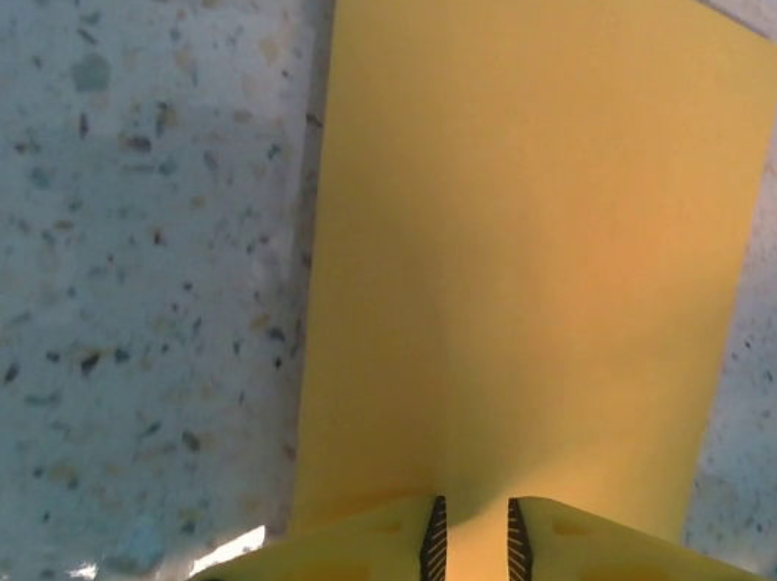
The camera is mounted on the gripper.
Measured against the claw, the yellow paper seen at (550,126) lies right.
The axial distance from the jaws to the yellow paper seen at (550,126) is 4 cm.
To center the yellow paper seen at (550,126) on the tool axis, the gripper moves 1 cm to the right and 6 cm up.
